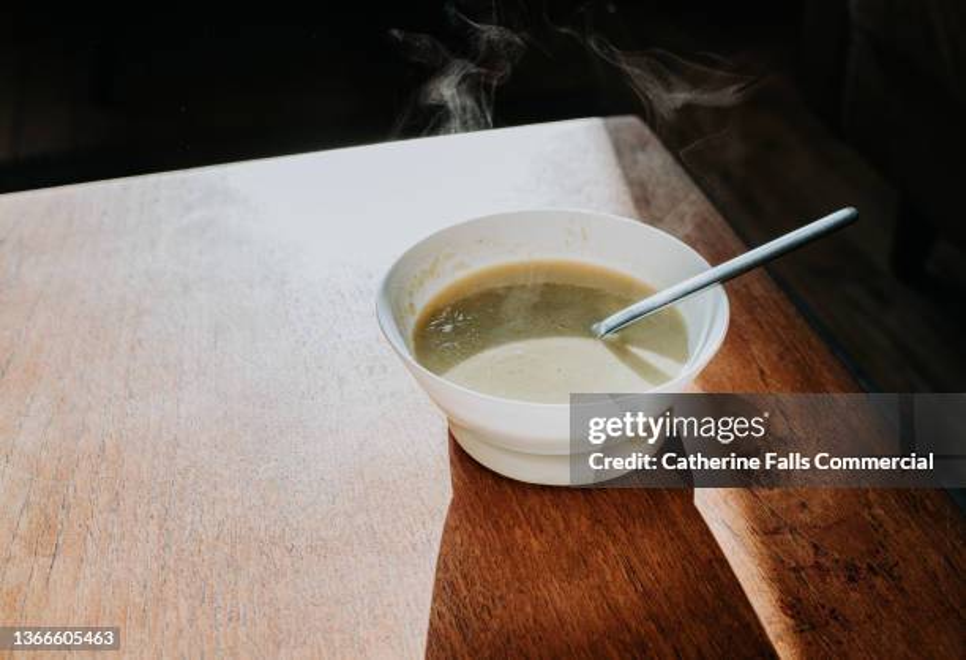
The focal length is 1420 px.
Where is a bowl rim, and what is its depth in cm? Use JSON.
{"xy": [666, 387], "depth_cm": 57.1}
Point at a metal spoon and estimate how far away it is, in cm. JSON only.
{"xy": [723, 270], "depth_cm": 61.3}
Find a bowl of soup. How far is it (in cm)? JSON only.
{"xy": [540, 322], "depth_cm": 66.5}
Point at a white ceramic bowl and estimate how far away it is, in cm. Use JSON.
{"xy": [524, 240], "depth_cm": 69.0}
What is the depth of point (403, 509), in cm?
61.4
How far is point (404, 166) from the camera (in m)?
0.85
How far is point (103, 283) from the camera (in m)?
0.76
